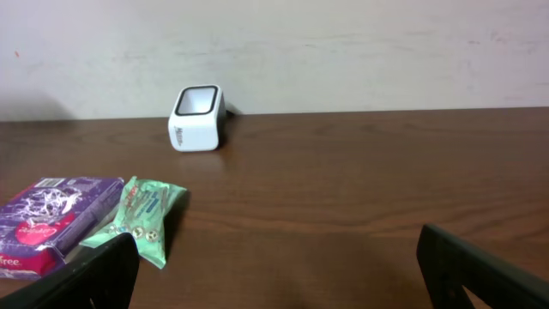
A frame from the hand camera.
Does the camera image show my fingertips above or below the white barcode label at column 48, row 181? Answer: Below
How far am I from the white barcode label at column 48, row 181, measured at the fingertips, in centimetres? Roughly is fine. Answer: 38
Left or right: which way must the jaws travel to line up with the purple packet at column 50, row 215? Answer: left
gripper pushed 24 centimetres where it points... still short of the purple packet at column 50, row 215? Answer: No
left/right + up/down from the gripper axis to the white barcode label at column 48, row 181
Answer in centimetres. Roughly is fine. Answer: 29 to the left; 11 down
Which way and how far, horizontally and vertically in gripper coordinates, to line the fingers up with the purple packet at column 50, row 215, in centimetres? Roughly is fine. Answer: 24 to the left; 11 down
